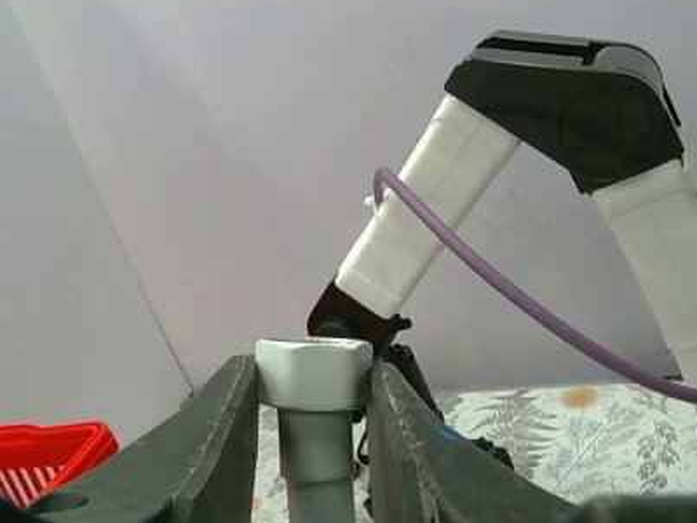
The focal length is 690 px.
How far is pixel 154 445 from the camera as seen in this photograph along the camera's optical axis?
9.2 centimetres

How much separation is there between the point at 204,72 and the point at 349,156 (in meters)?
0.20

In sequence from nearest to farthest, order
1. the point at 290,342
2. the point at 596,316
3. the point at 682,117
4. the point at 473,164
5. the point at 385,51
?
the point at 290,342
the point at 473,164
the point at 682,117
the point at 385,51
the point at 596,316

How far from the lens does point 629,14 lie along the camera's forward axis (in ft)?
2.16

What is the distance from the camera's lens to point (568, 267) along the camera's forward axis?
0.79 metres

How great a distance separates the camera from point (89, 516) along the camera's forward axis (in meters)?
0.07

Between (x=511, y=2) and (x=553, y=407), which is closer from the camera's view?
(x=511, y=2)

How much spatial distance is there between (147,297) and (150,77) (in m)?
0.34

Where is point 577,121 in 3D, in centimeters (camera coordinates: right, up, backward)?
(13.1, 8.0, -40.1)

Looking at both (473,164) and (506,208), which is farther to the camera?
(506,208)

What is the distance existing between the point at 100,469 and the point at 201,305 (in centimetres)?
93.8

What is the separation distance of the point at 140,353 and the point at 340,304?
22.82 inches

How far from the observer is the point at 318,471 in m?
0.13

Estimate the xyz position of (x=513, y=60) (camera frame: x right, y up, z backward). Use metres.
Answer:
(0.095, 0.116, -0.404)

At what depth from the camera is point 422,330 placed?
2.900 feet

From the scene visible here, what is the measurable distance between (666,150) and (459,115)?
0.12 metres

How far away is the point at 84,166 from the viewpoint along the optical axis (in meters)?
0.96

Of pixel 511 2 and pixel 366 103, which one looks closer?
pixel 511 2

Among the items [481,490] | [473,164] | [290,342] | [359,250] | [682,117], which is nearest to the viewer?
[481,490]

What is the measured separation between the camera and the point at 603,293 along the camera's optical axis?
786 millimetres

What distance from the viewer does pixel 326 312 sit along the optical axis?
1.752 feet

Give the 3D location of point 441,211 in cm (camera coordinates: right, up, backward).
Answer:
(6.3, 3.3, -47.2)

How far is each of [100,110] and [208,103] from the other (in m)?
0.17
